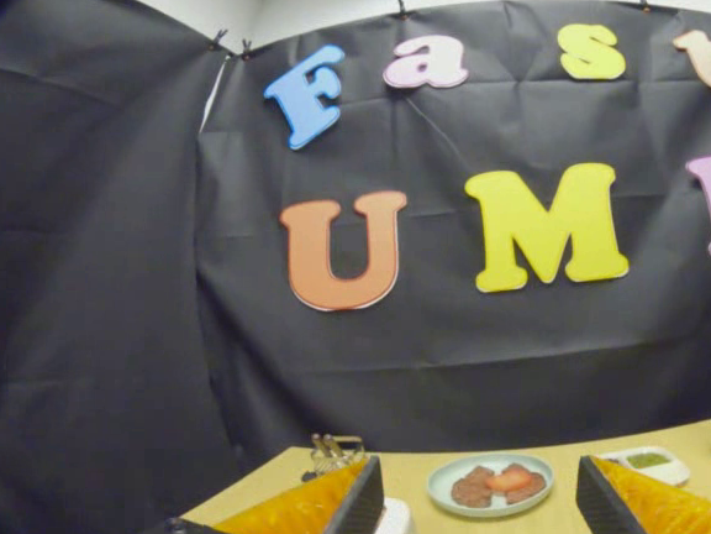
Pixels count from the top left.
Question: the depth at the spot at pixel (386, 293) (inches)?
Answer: 34.5 inches

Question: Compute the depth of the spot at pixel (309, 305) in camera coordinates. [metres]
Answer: 0.924 metres

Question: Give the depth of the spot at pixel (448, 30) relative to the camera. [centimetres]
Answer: 92.1 centimetres

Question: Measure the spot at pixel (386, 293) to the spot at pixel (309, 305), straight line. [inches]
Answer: 7.4 inches

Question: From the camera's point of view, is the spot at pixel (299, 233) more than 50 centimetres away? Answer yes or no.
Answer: yes

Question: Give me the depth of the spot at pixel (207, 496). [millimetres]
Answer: 745 millimetres

